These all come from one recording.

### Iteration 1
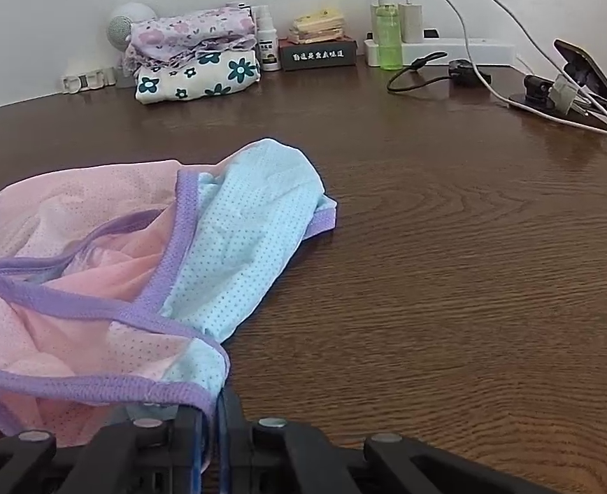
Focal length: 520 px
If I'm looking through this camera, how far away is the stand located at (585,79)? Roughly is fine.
About 19 in.
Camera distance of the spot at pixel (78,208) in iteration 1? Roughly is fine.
About 11 in.

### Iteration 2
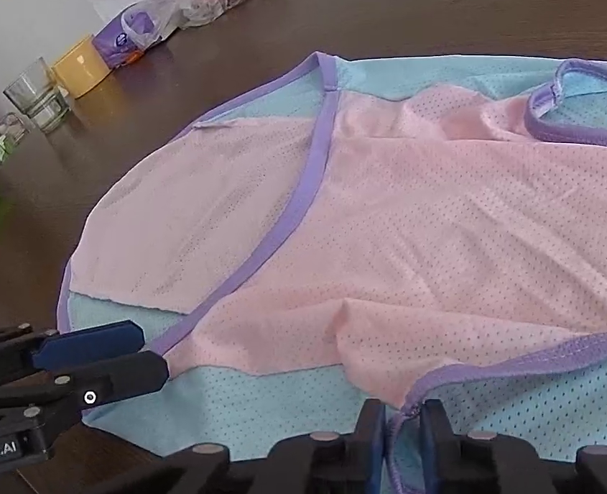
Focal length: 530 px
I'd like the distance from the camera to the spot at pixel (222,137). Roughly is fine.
About 16 in.

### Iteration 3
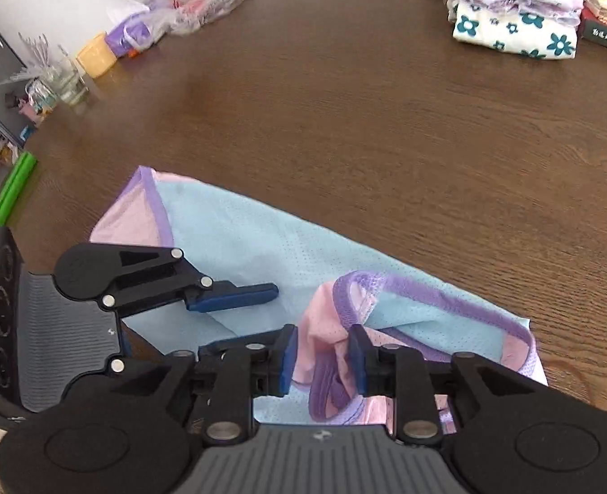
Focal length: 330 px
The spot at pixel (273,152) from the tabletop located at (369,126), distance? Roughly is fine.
About 4 in.
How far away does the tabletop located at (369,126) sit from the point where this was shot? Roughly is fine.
About 11 in.
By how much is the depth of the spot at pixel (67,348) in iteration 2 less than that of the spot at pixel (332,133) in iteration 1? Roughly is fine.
8 in.
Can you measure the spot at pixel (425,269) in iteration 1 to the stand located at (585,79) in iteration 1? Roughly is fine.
About 15 in.
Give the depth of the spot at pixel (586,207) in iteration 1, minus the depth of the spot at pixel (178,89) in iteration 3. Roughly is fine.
-5 in.
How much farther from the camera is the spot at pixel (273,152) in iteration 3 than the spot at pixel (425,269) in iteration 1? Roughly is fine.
2 in.
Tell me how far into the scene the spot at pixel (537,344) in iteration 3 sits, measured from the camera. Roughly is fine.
About 7 in.
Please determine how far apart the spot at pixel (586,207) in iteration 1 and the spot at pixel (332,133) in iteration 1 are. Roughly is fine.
About 9 in.
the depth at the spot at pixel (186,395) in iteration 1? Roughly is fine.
About 5 in.
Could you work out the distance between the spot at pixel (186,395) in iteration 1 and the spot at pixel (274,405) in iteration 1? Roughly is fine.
About 3 in.
